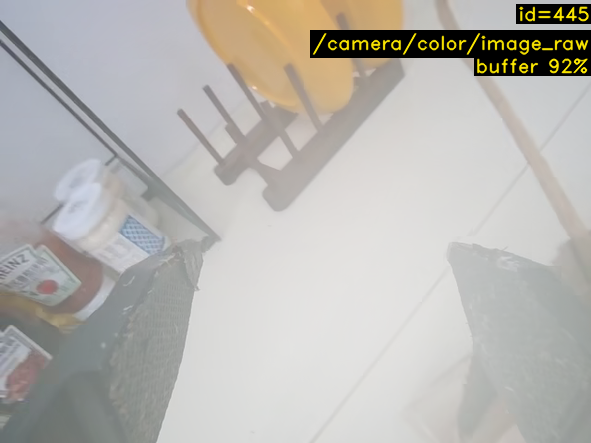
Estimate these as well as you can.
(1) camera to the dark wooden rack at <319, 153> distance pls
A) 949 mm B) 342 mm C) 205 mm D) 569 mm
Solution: B
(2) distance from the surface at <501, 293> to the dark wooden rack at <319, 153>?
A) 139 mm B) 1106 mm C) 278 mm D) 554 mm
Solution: C
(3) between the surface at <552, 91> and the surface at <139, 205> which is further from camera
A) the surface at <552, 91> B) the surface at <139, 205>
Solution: B
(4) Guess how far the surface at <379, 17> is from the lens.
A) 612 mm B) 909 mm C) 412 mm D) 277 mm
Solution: D
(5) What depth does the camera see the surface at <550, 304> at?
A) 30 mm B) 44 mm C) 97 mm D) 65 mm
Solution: D
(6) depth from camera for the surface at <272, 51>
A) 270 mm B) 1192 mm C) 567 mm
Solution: A
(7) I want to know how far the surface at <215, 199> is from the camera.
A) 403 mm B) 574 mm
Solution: A
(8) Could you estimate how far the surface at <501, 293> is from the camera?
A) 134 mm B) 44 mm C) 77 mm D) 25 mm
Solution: C
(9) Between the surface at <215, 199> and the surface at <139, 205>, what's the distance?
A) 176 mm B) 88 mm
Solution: B
